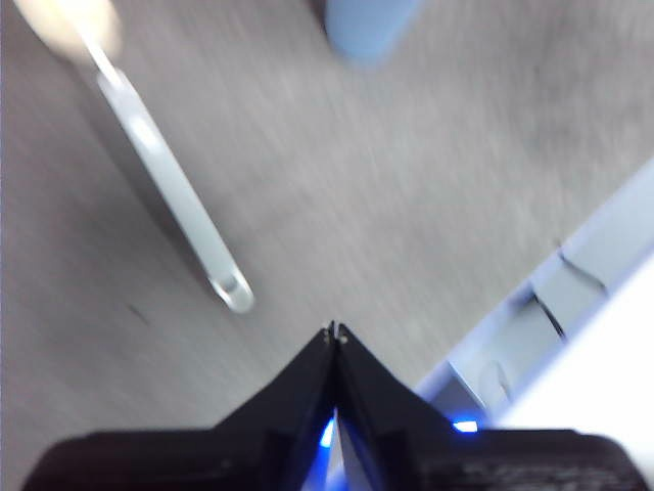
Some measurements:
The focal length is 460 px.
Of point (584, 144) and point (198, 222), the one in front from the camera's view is point (198, 222).
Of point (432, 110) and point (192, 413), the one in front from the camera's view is point (192, 413).
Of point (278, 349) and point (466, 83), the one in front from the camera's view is point (278, 349).
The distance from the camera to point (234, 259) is 31.5 cm.
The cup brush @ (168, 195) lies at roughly 30.4 cm from the camera.
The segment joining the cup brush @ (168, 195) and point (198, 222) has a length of 2.7 cm.
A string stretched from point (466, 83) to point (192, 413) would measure 34.2 cm.
